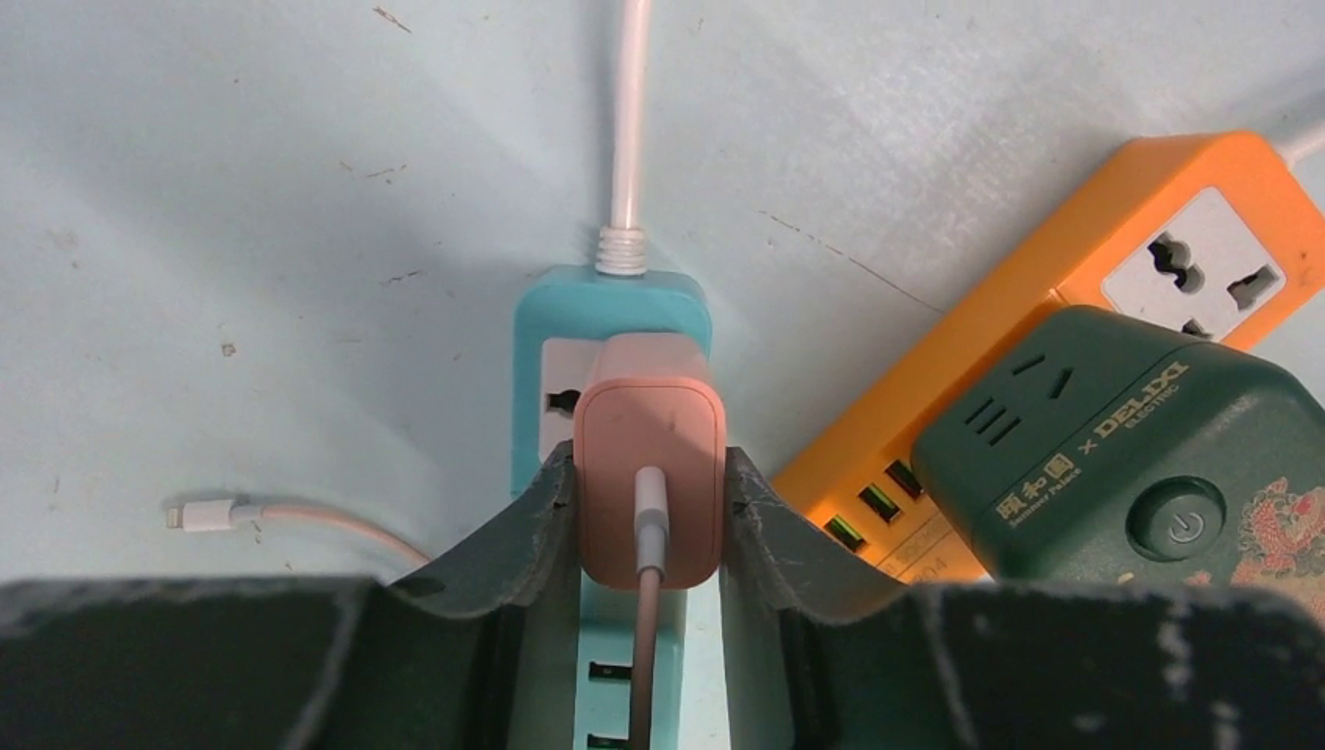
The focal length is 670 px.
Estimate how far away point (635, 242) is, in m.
0.18
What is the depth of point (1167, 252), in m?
0.17
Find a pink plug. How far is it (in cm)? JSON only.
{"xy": [650, 417], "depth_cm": 12.0}
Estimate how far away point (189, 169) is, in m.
0.18
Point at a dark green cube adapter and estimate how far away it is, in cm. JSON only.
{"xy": [1107, 461], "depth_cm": 11.2}
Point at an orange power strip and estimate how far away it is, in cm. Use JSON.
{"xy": [1111, 257], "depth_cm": 15.8}
